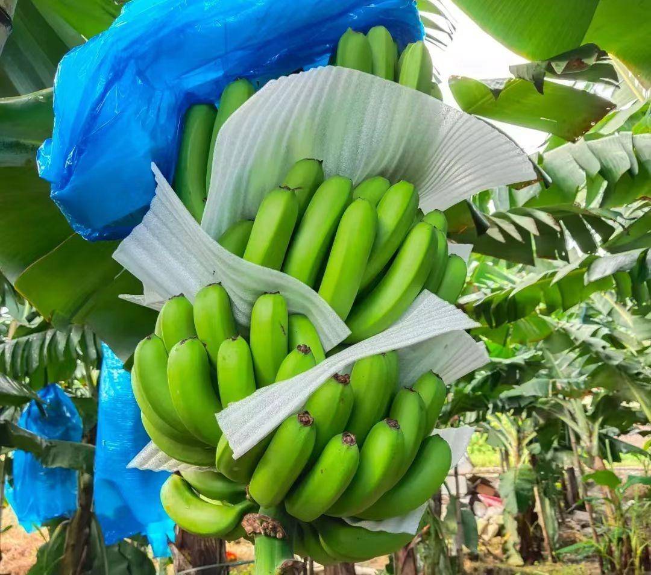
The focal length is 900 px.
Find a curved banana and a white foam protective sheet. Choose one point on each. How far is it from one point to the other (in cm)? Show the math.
Curved banana: at (395, 285), depth ≈ 108.3 cm
White foam protective sheet: at (355, 141), depth ≈ 115.1 cm
Difference in the image plane ≈ 19.1 cm
Depth difference = 115.1 - 108.3 = 6.8 cm
Distance = sqrt(difference in the image plane^2 + depth difference^2) = sqrt(19.1^2 + 6.8^2) = 20.3 cm
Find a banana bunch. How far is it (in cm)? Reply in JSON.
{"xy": [348, 250], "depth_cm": 105.4}
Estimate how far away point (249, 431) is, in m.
0.940
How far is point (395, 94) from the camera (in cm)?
111.2
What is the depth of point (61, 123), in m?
1.103
